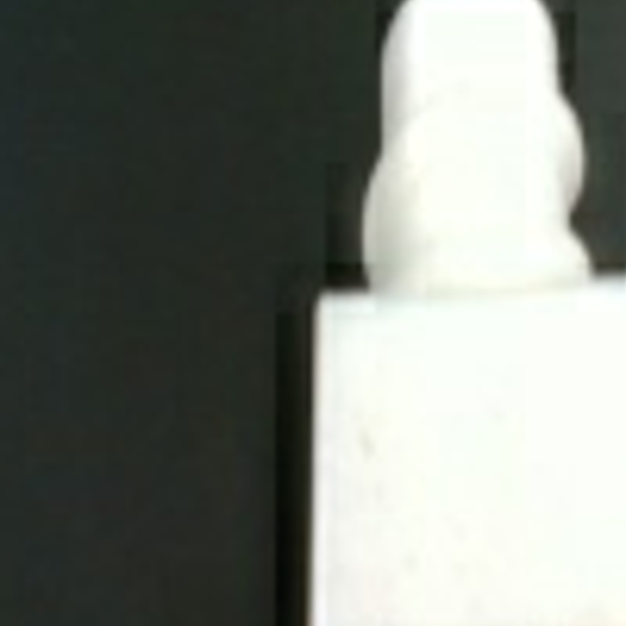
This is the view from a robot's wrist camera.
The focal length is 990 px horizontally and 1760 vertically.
Checking: how far is the spot at (59, 528) from my camera right now?
120 mm
the depth at the spot at (53, 403)?
125 mm
What's the camera depth reading for the spot at (247, 416)?
121 mm
Distance of the spot at (610, 59) relative to the spot at (253, 228)?
49 mm
